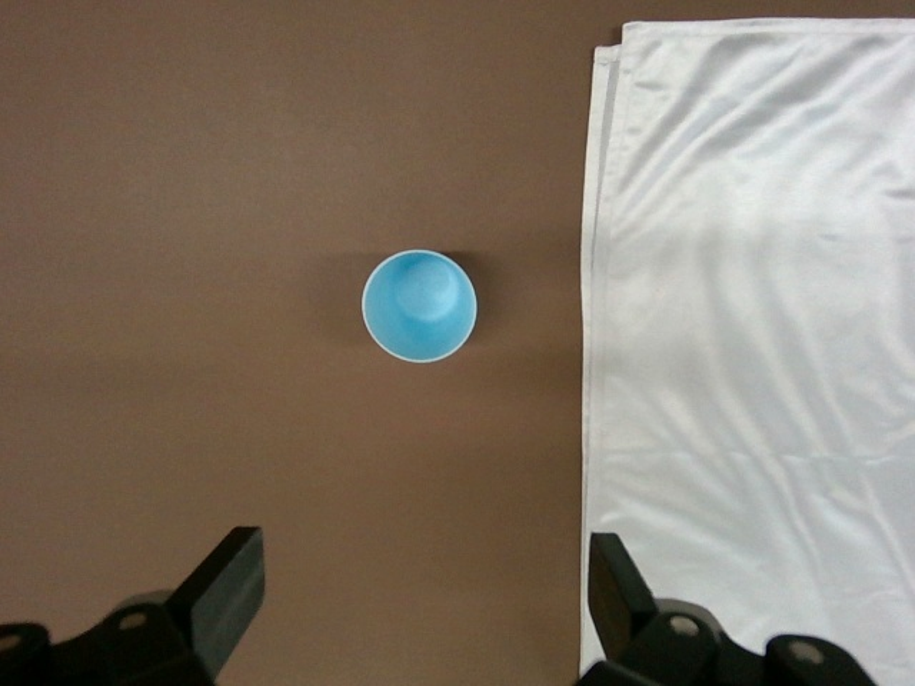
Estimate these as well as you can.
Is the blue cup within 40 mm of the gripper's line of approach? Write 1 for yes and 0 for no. 0
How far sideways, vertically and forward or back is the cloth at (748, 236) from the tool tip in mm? 238 mm to the right, 127 mm up, 287 mm forward.
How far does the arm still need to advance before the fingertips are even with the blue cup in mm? 294 mm.
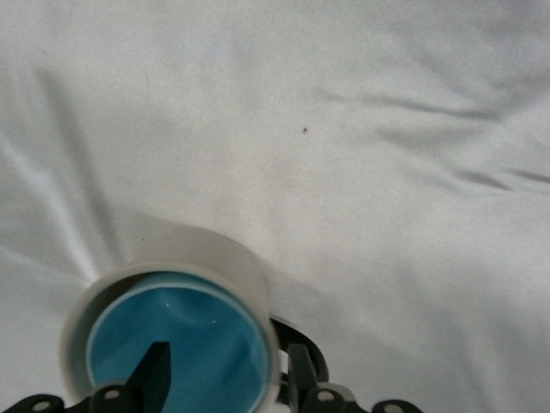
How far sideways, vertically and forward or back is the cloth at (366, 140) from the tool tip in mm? 78 mm to the right, 112 mm up, 63 mm forward.
